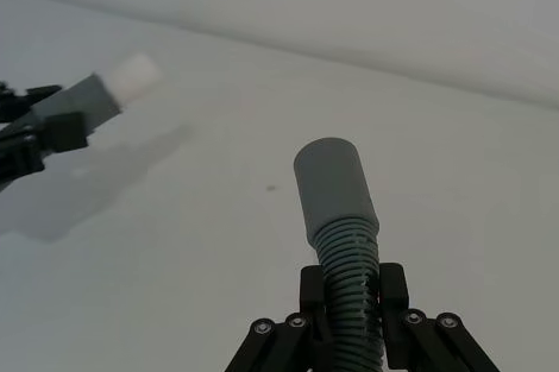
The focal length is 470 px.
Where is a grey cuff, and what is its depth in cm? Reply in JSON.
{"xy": [330, 190], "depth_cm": 18.1}
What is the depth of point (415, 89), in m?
0.347
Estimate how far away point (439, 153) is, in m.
0.307
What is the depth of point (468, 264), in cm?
25.8
